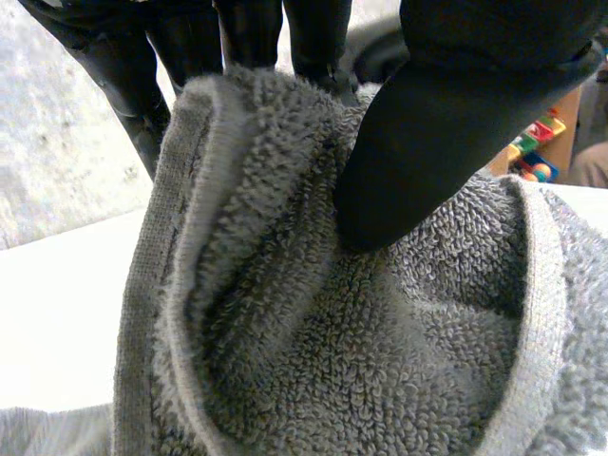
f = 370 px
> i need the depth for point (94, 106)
about 60.7 cm
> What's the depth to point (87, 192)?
about 62.5 cm
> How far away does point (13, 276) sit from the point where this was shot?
about 46.3 cm
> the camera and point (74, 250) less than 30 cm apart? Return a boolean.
false
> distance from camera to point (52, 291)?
about 41.6 cm
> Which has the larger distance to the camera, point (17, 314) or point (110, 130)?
point (110, 130)
